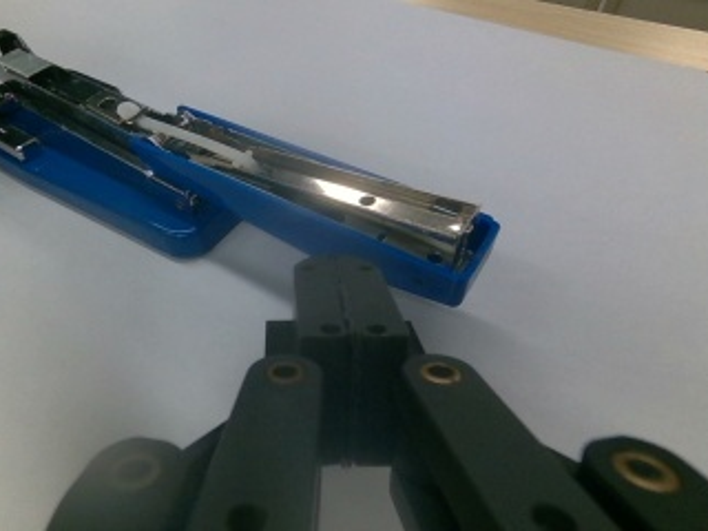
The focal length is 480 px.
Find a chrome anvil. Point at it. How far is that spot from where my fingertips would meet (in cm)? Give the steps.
Where the fingertips would meet: pixel (327, 292), depth: about 11.2 cm
Chrome anvil: pixel (171, 173), depth: about 15.7 cm
Forward = object depth - fingertip depth = 15.7 - 11.2 = 4.5 cm
Right of the fingertips: about -4.7 cm
Down from the fingertips: about -3.6 cm
Distance = sqrt(forward^2 + right^2 + down^2) = sqrt(4.5^2 + (-4.7)^2 + (-3.6)^2) = 7.4 cm
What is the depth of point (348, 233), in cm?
12.5
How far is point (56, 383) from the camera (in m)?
0.136
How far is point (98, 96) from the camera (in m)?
0.175
